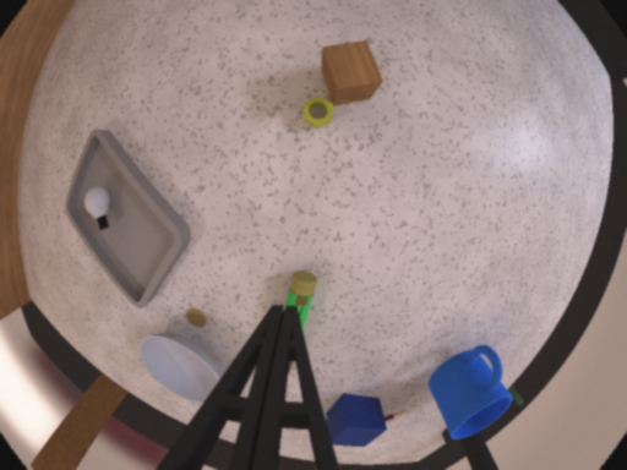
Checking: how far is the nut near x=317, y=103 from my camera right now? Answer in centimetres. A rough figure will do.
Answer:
14 cm
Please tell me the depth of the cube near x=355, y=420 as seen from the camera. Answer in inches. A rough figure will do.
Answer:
7 in
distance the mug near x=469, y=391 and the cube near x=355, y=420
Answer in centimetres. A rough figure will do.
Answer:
12 cm
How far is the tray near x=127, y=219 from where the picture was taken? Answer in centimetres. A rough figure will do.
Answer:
16 cm
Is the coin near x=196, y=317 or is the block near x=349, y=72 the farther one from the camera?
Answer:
the coin
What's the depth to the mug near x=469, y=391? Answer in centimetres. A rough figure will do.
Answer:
15 cm
